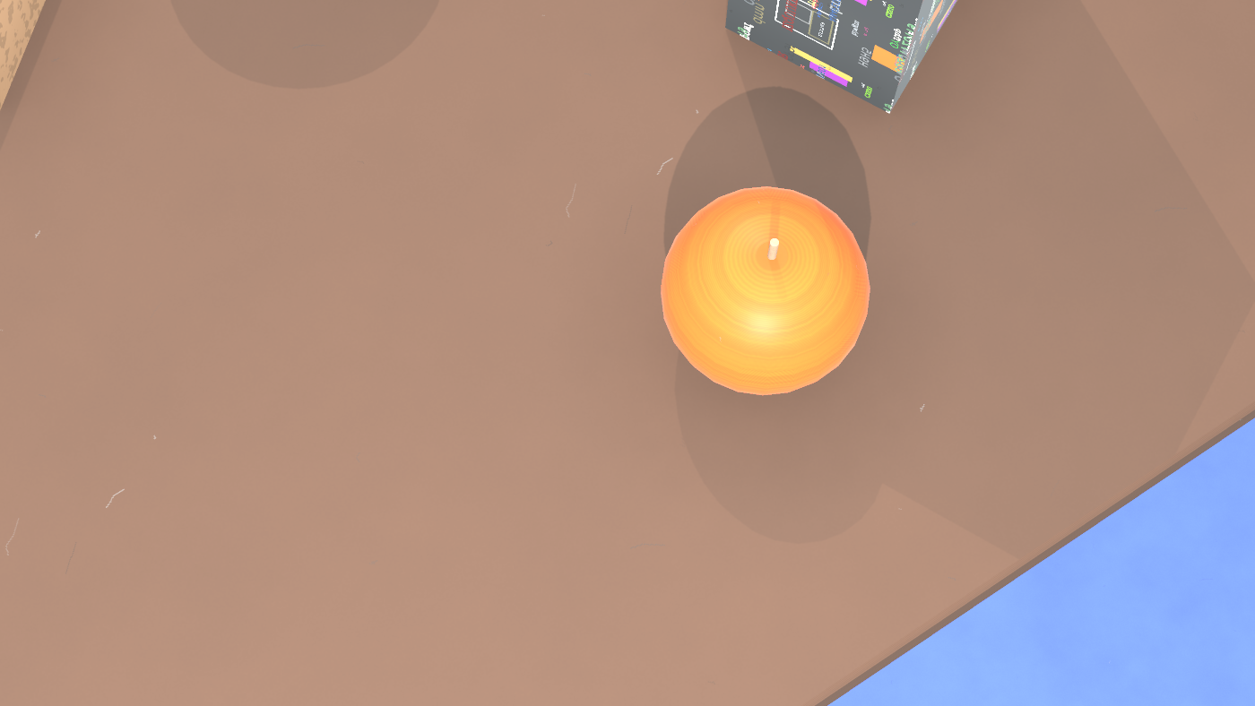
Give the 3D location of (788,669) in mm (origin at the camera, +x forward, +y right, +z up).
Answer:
(598, 47, -92)

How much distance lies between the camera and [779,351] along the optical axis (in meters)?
0.581

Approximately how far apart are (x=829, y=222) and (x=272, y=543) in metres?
0.189

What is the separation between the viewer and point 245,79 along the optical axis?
658 mm

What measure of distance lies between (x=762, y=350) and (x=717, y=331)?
0.045 ft

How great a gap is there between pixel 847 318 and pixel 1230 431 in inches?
5.52

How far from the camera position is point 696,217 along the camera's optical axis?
1.963ft

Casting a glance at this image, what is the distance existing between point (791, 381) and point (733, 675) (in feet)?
0.286

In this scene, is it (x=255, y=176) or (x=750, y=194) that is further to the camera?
(x=255, y=176)

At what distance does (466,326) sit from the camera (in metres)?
0.632

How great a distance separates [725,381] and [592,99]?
0.114 metres

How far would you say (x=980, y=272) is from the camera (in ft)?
2.094

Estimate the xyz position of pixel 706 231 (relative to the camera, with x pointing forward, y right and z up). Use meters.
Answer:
(0.588, 0.023, 0.035)

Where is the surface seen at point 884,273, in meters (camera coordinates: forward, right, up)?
(0.638, 0.079, 0.025)

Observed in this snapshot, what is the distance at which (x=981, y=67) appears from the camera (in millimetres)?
661

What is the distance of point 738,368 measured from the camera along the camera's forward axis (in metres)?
0.587

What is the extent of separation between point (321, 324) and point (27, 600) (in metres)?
0.119

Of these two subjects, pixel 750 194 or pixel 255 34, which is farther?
pixel 255 34

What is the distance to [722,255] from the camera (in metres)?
0.581

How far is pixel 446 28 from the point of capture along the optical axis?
664mm
